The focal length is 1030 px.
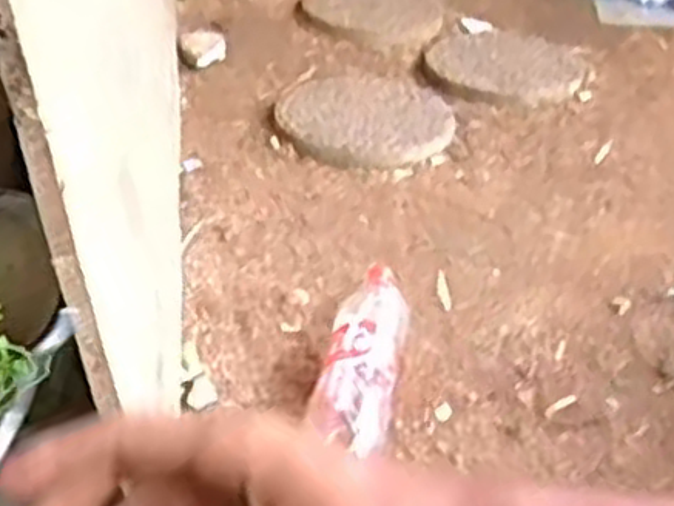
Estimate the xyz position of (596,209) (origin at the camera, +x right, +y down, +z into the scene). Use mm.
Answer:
(387, -66, 1535)

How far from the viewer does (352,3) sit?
218.1 cm

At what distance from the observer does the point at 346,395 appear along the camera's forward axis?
116.1 cm

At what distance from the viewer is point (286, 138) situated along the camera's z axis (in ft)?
5.476

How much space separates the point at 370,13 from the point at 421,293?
0.935 metres

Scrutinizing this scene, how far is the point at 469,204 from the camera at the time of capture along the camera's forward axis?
5.136 ft

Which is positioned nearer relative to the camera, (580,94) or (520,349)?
(520,349)

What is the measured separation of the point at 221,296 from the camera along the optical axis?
134.7cm

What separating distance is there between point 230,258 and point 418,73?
71.4cm

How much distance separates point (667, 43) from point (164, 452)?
2.019 metres

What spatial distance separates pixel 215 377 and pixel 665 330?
56.3 cm

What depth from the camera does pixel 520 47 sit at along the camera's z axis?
6.571 feet

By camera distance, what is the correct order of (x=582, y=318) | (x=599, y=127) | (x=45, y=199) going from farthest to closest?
(x=599, y=127), (x=582, y=318), (x=45, y=199)

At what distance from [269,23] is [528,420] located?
3.873 feet

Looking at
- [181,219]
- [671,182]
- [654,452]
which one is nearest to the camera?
[654,452]

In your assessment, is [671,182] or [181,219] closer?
[181,219]

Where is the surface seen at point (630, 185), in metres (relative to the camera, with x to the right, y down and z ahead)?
(0.458, -0.105, 1.605)

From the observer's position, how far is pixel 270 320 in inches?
51.79

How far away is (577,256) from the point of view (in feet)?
4.736

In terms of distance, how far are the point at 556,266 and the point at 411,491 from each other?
112.6 centimetres

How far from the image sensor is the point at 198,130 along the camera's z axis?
68.00 inches

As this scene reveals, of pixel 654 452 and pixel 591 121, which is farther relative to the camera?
pixel 591 121

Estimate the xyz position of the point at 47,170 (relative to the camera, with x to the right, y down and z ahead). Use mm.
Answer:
(-191, -55, 681)
